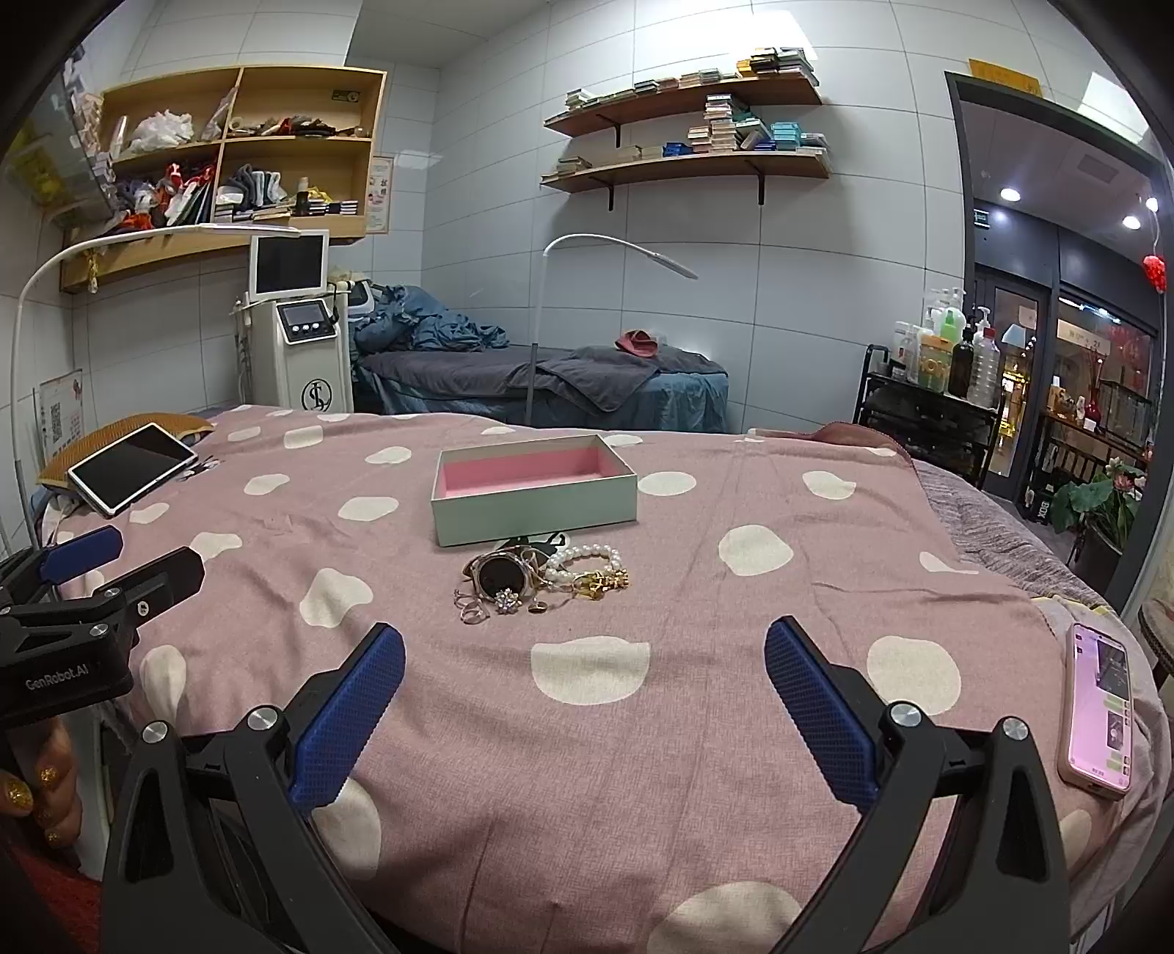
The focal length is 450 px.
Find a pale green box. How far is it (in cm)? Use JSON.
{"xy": [523, 511], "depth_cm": 42.0}
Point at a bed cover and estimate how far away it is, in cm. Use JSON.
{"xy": [585, 776], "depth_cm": 17.9}
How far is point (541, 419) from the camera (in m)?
1.20
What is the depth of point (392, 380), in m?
1.75
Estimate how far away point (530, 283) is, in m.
2.10
